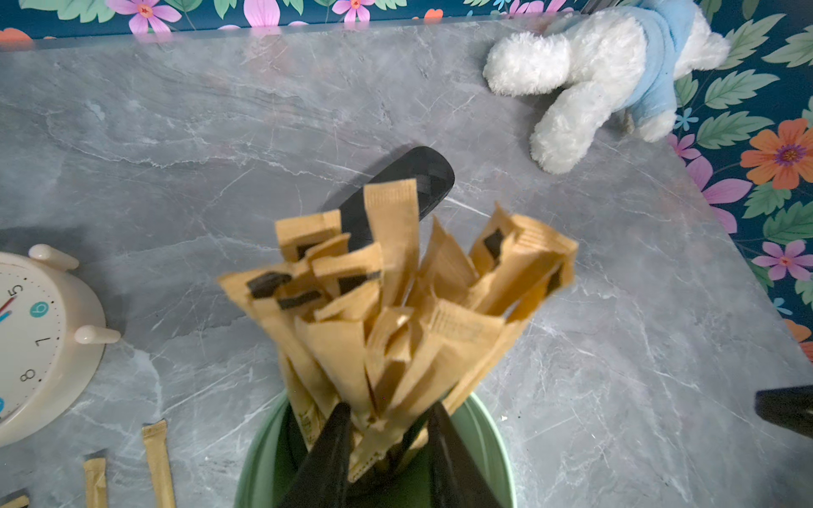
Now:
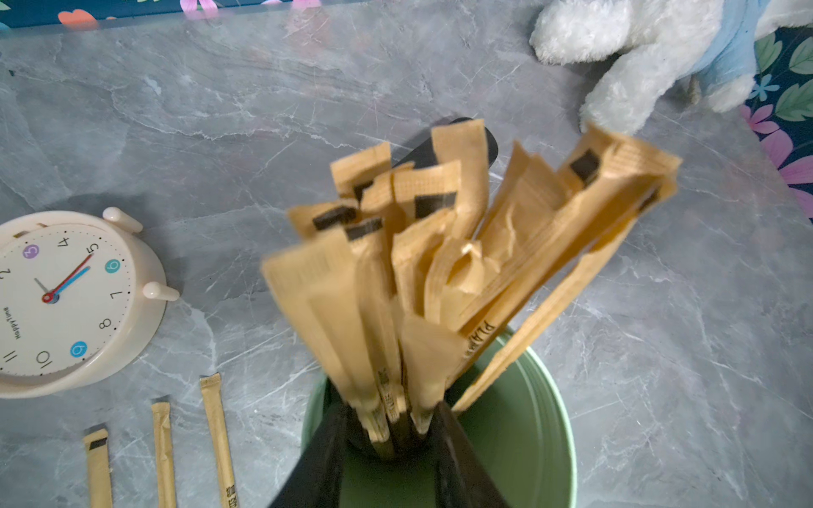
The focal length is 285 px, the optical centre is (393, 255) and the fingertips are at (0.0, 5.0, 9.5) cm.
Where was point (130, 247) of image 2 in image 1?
[60, 288]
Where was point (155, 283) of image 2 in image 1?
[89, 327]
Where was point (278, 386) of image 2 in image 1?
[232, 429]
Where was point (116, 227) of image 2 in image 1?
[45, 265]
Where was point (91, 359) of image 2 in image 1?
[9, 417]
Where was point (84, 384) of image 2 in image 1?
[1, 445]
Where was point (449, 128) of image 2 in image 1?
[382, 188]
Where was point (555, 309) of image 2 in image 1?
[489, 364]
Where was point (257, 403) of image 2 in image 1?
[208, 450]
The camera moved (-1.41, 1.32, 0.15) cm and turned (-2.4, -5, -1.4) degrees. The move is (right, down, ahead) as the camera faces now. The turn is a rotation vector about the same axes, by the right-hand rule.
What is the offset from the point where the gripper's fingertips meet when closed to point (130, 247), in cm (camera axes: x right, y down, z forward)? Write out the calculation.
Same point in image 1: (60, 288)
Lens distortion: small, but non-square pixels can throw off triangulation
Estimated depth ≈ 21.9 cm
Right of the camera = (x − centre x) × depth ÷ focal length = (130 − 393) × 21.9 ÷ 285 = -20.2 cm
Down from the camera = (y − centre y) × depth ÷ focal length = (247 − 255) × 21.9 ÷ 285 = -0.6 cm
From the fingertips = (right, down, depth) − fingertips = (-20.2, -0.6, 21.9) − (0.0, 5.0, 9.5) = (-20.2, -5.6, 12.4) cm
If I closed now, would that point be between the fingertips? no
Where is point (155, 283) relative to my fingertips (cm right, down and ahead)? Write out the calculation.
Same point in image 1: (89, 327)
Lens distortion: small, but non-square pixels can throw off triangulation
Estimated depth ≈ 21.5 cm
Right of the camera = (x − centre x) × depth ÷ focal length = (155 − 393) × 21.5 ÷ 285 = -18.0 cm
Down from the camera = (y − centre y) × depth ÷ focal length = (283 − 255) × 21.5 ÷ 285 = 2.1 cm
From the fingertips = (right, down, depth) − fingertips = (-18.0, 2.1, 21.5) − (0.0, 5.0, 9.5) = (-18.0, -2.9, 12.0) cm
If I closed now, would that point be between the fingertips? no
